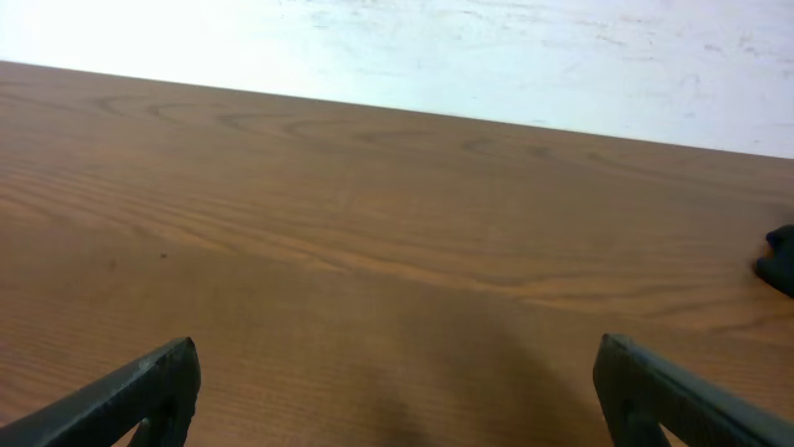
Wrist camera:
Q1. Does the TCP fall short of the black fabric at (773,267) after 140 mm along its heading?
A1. yep

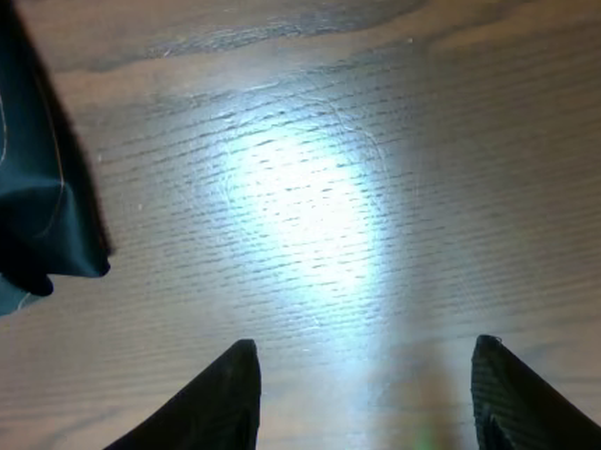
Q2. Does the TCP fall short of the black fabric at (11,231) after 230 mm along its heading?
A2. nope

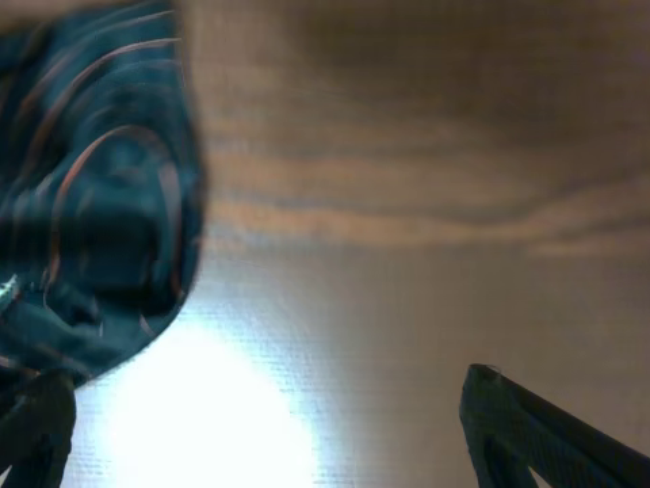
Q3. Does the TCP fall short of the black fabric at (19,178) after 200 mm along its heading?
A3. nope

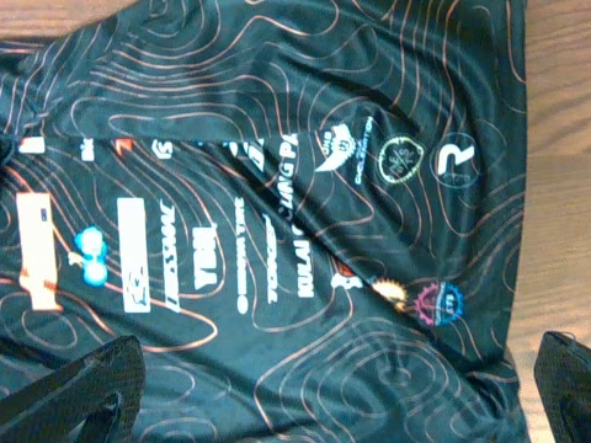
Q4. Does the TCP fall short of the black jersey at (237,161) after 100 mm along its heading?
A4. yep

